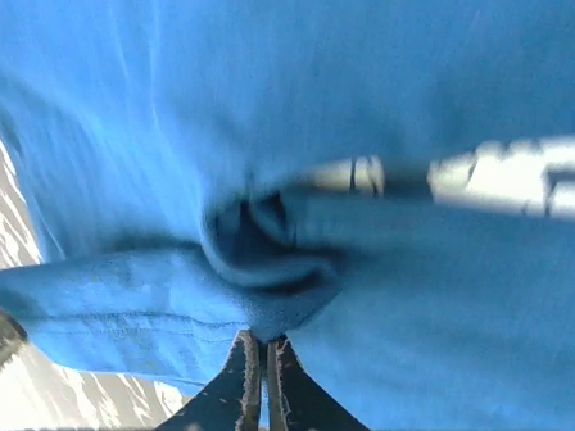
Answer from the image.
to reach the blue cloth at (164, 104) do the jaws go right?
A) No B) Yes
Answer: A)
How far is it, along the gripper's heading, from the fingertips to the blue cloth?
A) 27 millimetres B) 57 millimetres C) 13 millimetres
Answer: B)
